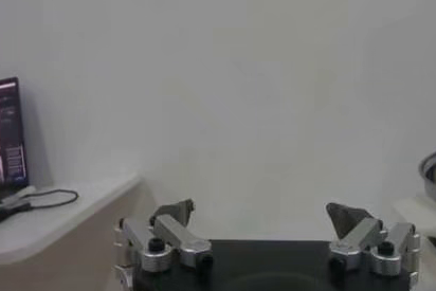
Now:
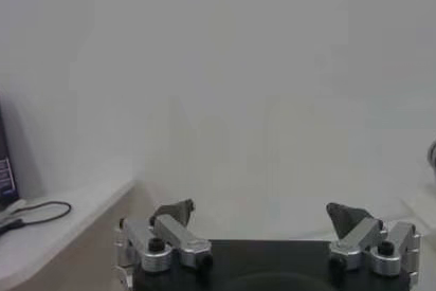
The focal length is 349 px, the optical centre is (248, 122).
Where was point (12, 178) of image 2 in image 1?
[24, 165]
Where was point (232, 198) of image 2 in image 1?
[232, 202]
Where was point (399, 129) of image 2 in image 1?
[399, 146]
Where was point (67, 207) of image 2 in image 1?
[74, 196]
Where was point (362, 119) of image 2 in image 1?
[363, 134]
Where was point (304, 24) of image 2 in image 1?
[313, 40]
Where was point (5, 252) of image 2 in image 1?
[14, 230]
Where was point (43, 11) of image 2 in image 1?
[69, 10]
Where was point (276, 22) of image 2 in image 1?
[287, 36]
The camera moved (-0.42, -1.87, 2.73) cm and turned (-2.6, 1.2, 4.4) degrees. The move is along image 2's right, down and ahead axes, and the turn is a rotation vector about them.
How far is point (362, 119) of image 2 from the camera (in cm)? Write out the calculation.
In image 1: (363, 134)
Lens distortion: small
Corrected for the turn = (363, 134) rotated by (2.6, -1.2, -4.4) degrees = (355, 110)
Shift in y = 110 - 119 = -9 px, too small to triangulate
Depth by eye ≈ 67.5 cm
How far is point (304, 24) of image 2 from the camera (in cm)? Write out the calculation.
In image 1: (313, 40)
Lens distortion: small
Corrected for the turn = (313, 40) rotated by (2.6, -1.2, -4.4) degrees = (299, 19)
Shift in x = 299 - 304 = -5 px, too small to triangulate
Depth by eye ≈ 66.0 cm
